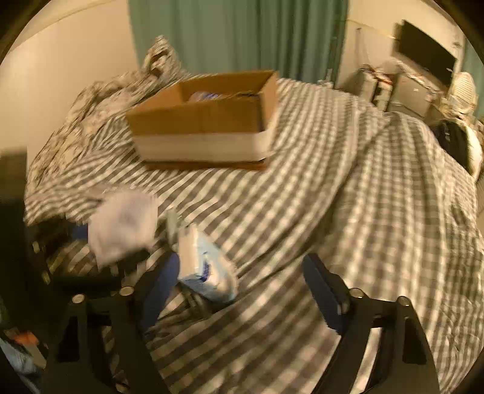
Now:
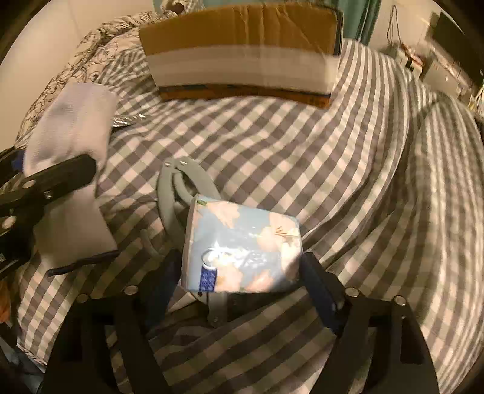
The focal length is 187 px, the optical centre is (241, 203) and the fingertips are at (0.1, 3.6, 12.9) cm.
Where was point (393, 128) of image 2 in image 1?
[329, 171]
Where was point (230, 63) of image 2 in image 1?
[189, 146]
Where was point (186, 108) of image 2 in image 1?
[163, 181]
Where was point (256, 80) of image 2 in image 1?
[208, 157]
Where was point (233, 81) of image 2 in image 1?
[194, 159]
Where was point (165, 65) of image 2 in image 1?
[146, 145]
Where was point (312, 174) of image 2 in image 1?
[245, 225]
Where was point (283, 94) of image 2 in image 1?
[230, 164]
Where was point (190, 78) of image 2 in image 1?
[164, 155]
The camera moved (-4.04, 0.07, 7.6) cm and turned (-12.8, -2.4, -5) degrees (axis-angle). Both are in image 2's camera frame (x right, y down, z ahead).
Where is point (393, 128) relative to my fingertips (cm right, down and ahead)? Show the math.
In image 1: (329, 171)
Lens distortion: too large to triangulate
Estimated depth ~ 16.5 cm
Right of the camera ~ 19.5 cm
Down from the camera ~ -9.6 cm
Offset = (right, down, depth) - fingertips = (19.5, -9.6, 16.5) - (0.1, 3.6, 12.9) = (19.4, -13.2, 3.6) cm
Would the fingertips close on that exact spot? no
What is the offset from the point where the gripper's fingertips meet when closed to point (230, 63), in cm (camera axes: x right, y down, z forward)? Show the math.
In image 1: (189, 146)
Lens distortion: large, but it mostly cancels out here
With the camera's turn undone = (189, 146) rotated by (12.8, 2.4, 5) degrees = (200, 92)
Parallax in x = 200 - 230 = -30 px
Pixels from centre = 200 - 241 = -41 px
Depth = (focal length * move right - pixels from centre * move ahead) / parallax = (187 * (-4.04) - (-41) * 7.6) / (-30) = (-755.48 - (-311.6)) / (-30) = -443.88 / (-30) = 14.8 cm
Right of the camera ~ -1.2 cm
Down from the camera ~ -14.0 cm
Offset = (right, down, depth) - fingertips = (-1.2, -14.0, 14.8) - (0.1, 3.6, 12.9) = (-1.3, -17.6, 1.9) cm
Would the fingertips close on that exact spot? no
